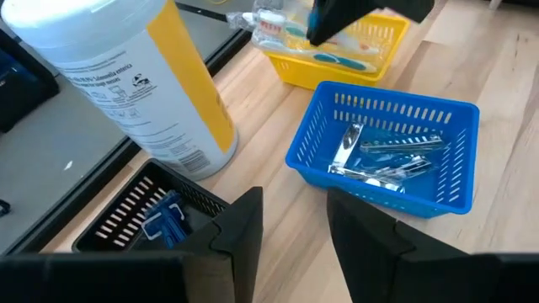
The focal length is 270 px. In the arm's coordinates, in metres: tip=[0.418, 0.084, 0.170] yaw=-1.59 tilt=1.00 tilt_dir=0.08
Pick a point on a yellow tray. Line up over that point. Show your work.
Yellow tray: at (379, 29)
Going straight down, the gripper lands at: (314, 288)
Gap right in the image ≈ 0.115 m
Gap up in the image ≈ 0.291 m
Image right, in the arm's axes = (cos(yaw), sin(yaw)) = (cos(-1.59), sin(-1.59)) = (-0.019, -1.000)
Image up, in the arm's axes = (-sin(yaw), cos(yaw)) = (1.000, -0.019)
Move = gap right × image right + gap up × image up = 0.115 × (-0.019, -1.000) + 0.291 × (1.000, -0.019) = (0.289, -0.121) m
Target = tip + move = (0.418, 0.084) + (0.289, -0.121) = (0.707, -0.037) m
Distance to move = √(0.289² + (-0.121)²) = 0.313 m
Lined up already (within 0.02 m)? 0.313 ≥ 0.02, so no
